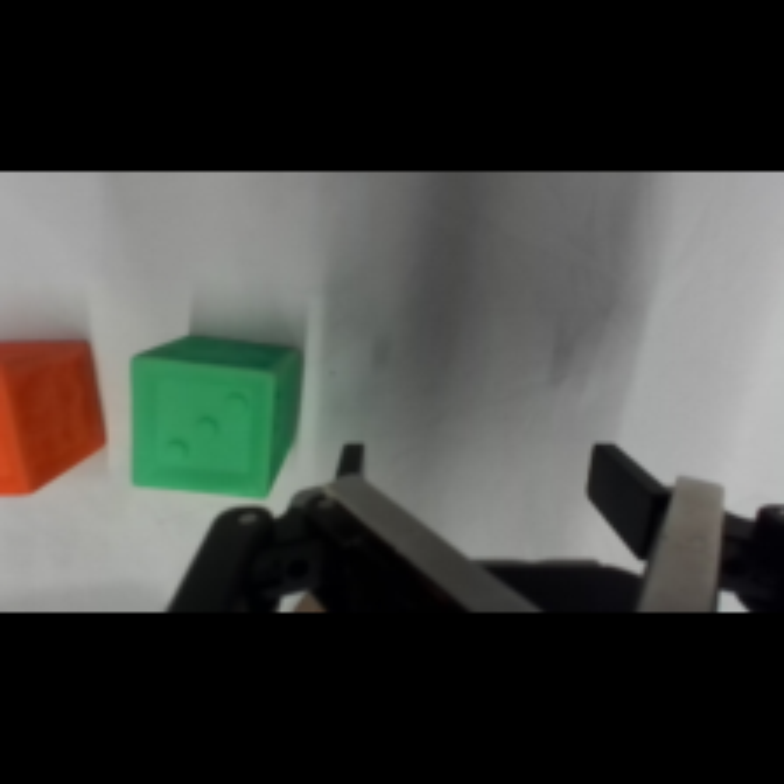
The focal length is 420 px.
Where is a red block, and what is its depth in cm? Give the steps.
Pixel: (50, 407)
Endpoints: (52, 344), (52, 477)
Span in the image = 477 − 344 = 133 px
Real span ≈ 5.7 cm
Distance = focal length × real span / span in the image = 420 × 5.7 / 133 = 18.0 cm
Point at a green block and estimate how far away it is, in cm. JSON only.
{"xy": [211, 414], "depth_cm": 16.2}
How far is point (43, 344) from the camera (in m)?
0.191
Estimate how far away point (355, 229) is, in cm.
19.4
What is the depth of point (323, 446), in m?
0.219
